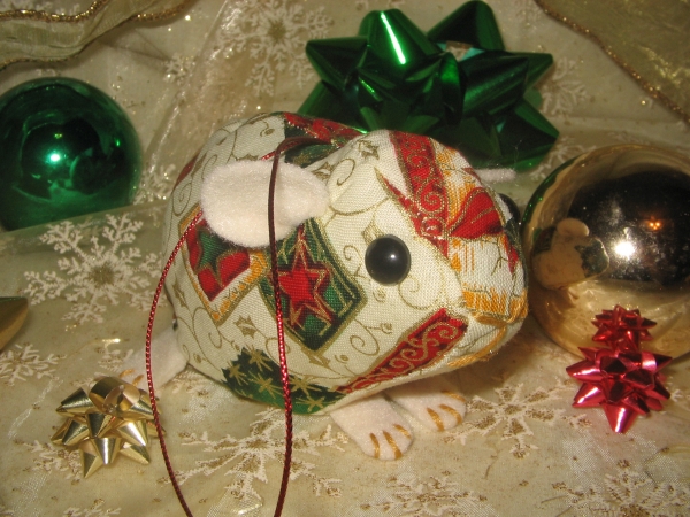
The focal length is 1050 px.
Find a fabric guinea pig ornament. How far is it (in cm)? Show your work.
Position in the image: (343, 272)
Edges: (167, 217), (515, 328)
Apparent size = √((515 - 167)² + (328 - 217)²) = 365 px
Real size ≈ 9.5 cm
Depth = focal length · real size / apparent size = 1050 · 9.5 / 365 = 27.3 cm
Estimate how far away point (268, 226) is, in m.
0.27
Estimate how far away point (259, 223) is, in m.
0.27
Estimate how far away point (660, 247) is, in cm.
30.5
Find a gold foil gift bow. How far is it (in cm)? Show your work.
Position in the image: (107, 423)
Edges: (53, 436), (152, 415)
Apparent size = √((152 - 53)² + (436 - 415)²) = 101 px
Real size ≈ 2.9 cm
Depth = focal length · real size / apparent size = 1050 · 2.9 / 101 = 30.1 cm
